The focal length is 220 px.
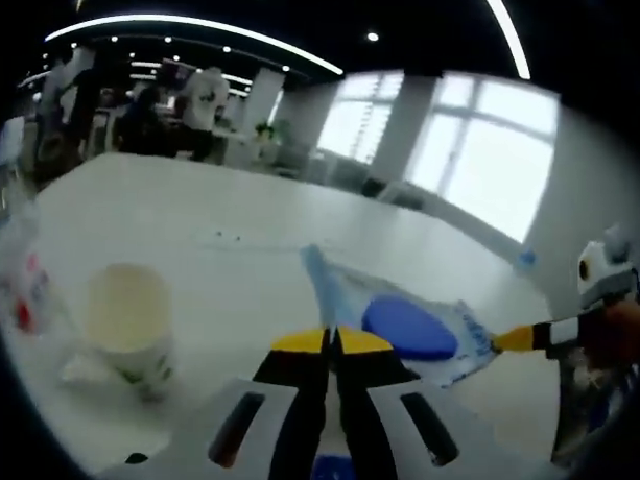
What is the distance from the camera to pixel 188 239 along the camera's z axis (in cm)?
29.2

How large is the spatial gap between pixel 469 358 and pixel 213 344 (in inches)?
9.28

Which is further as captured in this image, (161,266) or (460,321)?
(161,266)

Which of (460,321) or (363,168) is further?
(363,168)

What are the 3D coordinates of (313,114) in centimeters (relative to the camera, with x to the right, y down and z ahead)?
(-16.7, -285.6, 446.7)

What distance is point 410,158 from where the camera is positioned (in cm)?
255.9

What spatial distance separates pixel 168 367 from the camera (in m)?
0.103

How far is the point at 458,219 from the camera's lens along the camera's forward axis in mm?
2066

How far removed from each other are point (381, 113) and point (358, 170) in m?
1.335

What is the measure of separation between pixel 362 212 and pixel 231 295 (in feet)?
2.263

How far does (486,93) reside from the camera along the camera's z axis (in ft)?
5.265

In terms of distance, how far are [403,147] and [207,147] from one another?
2.439 metres

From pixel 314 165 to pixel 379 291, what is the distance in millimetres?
2799

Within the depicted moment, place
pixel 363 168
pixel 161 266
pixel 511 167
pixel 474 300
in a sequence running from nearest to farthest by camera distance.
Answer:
1. pixel 161 266
2. pixel 474 300
3. pixel 511 167
4. pixel 363 168

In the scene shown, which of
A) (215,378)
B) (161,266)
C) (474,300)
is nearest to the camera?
(215,378)

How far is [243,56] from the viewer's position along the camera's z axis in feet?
12.051

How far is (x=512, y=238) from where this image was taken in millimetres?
1558

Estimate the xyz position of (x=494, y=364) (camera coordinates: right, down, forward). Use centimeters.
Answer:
(27.7, 20.5, 22.9)

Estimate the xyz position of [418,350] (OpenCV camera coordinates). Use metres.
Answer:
(0.073, 0.084, 0.141)

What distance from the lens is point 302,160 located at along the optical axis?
2.753m

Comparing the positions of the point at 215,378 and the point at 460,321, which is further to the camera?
the point at 460,321

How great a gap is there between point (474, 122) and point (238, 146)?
2.946 m

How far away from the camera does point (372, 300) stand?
0.174 meters
